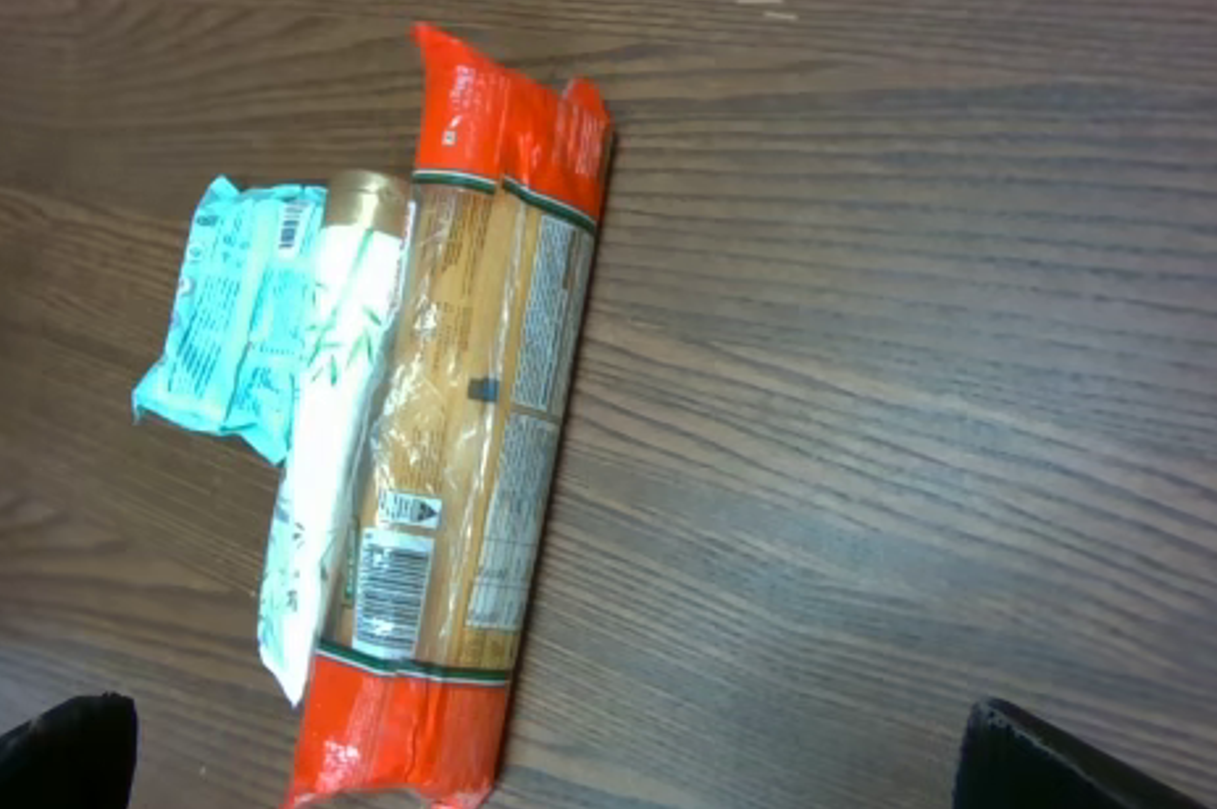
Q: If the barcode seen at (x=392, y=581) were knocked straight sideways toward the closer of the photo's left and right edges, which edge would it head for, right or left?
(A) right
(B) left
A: B
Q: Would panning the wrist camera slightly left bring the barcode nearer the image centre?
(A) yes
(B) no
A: A
